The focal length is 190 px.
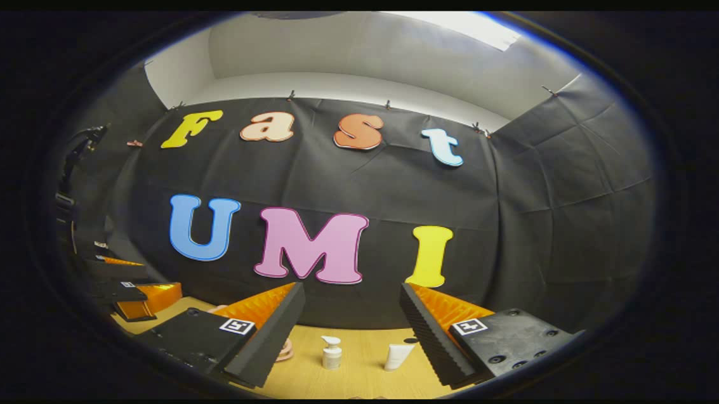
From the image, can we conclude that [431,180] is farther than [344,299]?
Yes

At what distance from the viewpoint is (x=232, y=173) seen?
24.13 inches

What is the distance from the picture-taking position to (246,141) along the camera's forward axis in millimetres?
641

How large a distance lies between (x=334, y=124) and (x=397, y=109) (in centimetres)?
32.8

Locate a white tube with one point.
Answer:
(398,356)

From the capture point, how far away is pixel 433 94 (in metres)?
1.078

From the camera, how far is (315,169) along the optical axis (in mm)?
653

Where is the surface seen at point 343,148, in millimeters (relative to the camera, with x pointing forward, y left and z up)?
(702, 60, 231)

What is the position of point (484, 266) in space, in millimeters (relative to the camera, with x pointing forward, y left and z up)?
(686, -584, -315)

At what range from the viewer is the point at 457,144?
0.787m

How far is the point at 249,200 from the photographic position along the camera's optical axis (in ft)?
1.970

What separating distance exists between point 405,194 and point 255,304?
0.649 metres

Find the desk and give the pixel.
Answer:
(357,377)

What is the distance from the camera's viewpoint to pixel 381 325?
0.604 meters

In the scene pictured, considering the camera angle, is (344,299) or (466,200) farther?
(466,200)

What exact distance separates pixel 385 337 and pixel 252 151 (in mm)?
999

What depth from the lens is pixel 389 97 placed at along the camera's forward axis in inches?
38.86

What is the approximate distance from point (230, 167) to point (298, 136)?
30.7 centimetres

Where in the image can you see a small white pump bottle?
[331,353]
